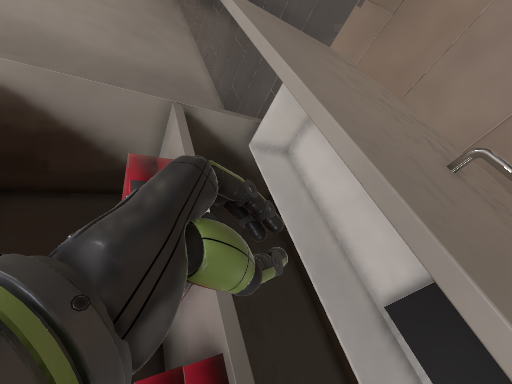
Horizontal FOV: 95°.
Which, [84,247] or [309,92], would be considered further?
[309,92]

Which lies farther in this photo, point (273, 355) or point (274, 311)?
point (274, 311)

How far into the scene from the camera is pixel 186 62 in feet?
5.72

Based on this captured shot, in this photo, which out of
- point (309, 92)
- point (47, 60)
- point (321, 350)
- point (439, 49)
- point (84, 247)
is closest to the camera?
point (84, 247)

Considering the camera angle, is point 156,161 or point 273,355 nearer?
point 156,161

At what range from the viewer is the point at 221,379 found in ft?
0.92

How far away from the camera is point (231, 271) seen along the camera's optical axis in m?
0.11

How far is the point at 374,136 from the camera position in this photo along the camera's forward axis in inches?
8.78

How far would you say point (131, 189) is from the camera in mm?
394

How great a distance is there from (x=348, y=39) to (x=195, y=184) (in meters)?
0.87

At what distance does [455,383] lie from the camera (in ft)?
1.30

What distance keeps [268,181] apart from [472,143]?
0.45 m

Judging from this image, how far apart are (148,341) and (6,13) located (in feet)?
6.09

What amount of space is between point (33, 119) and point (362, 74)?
0.74 metres

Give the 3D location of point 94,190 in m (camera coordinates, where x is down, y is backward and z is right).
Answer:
(-0.005, -0.726, -0.497)

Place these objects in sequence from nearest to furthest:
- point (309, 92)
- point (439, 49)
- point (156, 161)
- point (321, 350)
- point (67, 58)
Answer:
point (309, 92)
point (156, 161)
point (439, 49)
point (321, 350)
point (67, 58)

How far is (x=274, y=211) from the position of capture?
0.19 meters

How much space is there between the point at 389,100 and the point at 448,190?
300 mm

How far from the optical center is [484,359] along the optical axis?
0.37 meters

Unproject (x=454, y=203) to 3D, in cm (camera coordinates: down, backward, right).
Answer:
(1.0, -19.7, 16.6)

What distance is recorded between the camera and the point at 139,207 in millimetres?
89

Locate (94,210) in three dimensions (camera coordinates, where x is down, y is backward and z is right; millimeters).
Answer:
(55, -700, -479)

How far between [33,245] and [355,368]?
0.76m
